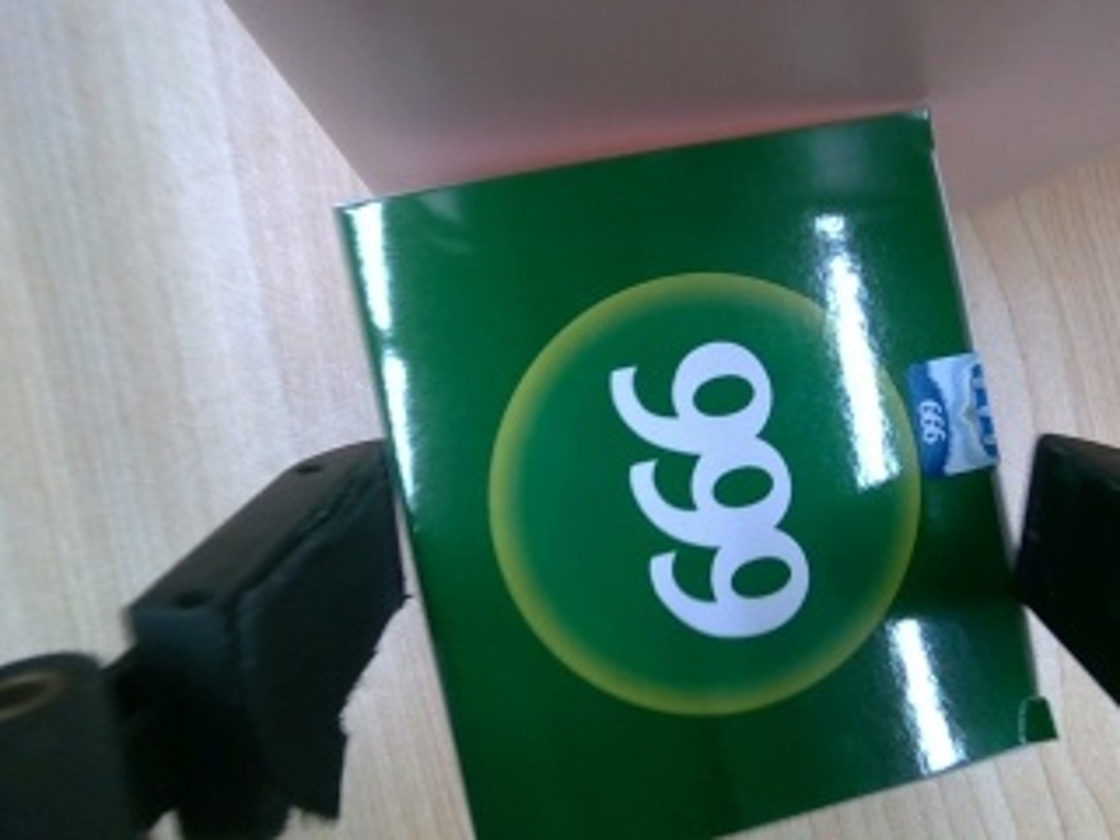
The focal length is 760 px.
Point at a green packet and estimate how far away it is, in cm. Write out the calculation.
Location: (680, 372)
Edges: (415, 545), (987, 425)
Size in the image = √((987 - 415)² + (545 - 425)²) = 584 px
Real size ≈ 6.7 cm
Depth = focal length · real size / size in the image = 760 · 6.7 / 584 = 8.7 cm
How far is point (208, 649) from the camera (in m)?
0.06
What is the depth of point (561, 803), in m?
0.08
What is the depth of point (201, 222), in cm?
15.7
